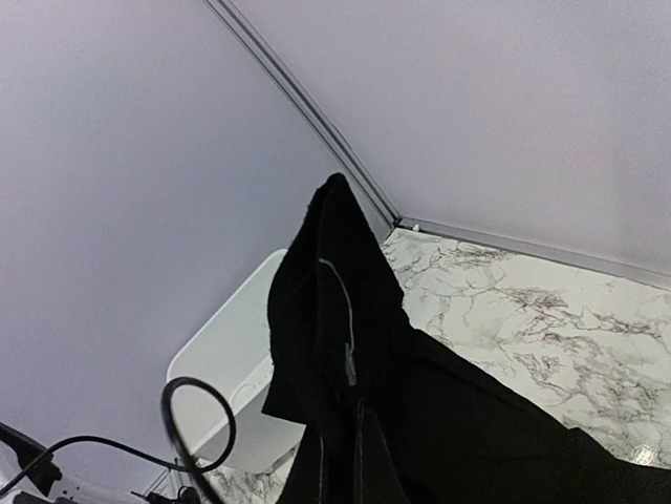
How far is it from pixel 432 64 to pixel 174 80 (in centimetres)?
44.6

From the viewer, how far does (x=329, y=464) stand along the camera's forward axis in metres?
0.074

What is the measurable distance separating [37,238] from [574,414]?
839 mm

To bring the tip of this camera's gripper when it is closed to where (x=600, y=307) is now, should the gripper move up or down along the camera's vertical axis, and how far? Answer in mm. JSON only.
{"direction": "down", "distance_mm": 24}

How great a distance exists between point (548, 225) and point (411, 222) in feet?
1.145

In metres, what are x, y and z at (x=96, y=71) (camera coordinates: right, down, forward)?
(-0.401, -0.308, 0.489)

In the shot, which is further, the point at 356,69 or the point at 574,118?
the point at 356,69

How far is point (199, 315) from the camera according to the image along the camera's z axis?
0.682 metres

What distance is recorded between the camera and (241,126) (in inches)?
25.68

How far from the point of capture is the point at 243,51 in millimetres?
618

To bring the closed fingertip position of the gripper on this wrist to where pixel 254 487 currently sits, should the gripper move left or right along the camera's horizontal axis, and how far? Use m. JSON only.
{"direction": "left", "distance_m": 0.127}

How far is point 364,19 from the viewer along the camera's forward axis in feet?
1.342

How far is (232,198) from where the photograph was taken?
673 millimetres

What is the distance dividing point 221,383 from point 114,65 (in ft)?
2.112

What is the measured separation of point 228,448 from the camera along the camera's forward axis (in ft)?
1.502

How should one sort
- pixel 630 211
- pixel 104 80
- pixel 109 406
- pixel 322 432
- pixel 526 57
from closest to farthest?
pixel 322 432, pixel 526 57, pixel 630 211, pixel 104 80, pixel 109 406

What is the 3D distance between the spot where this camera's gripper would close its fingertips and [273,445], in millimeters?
488

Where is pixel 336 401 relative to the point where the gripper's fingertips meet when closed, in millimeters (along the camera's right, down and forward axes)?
(1, -12, -5)

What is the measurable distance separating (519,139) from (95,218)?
670 millimetres

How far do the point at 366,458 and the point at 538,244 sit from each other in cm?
55.9

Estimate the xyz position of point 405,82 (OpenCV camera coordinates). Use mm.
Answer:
(110, -234, 465)

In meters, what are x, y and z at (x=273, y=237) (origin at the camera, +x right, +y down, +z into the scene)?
(-0.110, -0.023, 0.734)

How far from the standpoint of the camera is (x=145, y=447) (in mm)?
662

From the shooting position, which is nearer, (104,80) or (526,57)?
(526,57)

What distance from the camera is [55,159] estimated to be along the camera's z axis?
48.7 cm

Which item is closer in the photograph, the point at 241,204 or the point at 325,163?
the point at 241,204

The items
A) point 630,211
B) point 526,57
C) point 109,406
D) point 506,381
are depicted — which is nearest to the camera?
point 526,57
